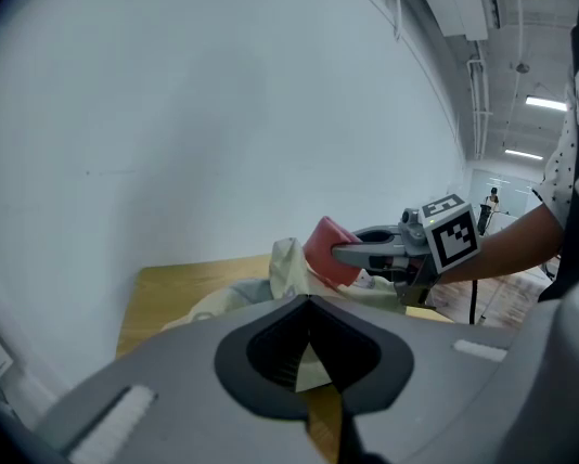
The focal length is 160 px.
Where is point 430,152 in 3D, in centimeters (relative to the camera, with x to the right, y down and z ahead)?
(131.2, -72.4, 108.4)

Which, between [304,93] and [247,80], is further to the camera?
[304,93]

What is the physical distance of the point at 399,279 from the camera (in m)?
0.20

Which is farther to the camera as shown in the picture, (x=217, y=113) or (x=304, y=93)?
(x=304, y=93)

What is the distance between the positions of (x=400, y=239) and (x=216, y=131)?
464 mm

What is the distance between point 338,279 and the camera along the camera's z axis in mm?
252

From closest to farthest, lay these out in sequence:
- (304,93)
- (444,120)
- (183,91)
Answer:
(183,91), (304,93), (444,120)

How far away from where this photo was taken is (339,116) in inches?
20.12

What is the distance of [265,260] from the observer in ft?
1.69

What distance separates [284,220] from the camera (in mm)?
549

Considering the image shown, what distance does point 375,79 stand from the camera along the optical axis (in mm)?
525

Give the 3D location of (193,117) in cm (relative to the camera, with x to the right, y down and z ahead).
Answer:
(-24.4, -27.2, 31.9)

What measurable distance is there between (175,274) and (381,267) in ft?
1.50

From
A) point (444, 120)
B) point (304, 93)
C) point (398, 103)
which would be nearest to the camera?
point (304, 93)

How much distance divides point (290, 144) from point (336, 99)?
0.930 feet

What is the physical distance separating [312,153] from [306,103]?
171 millimetres

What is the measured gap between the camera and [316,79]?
41.4 centimetres

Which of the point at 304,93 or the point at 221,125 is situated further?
the point at 304,93

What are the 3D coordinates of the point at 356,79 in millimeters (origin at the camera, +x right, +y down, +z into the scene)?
(269, -642, 482)

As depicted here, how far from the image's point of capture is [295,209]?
0.56m

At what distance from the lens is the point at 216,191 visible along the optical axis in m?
0.41

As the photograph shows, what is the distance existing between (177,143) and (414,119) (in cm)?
137.3

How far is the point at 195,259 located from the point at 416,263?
511 mm
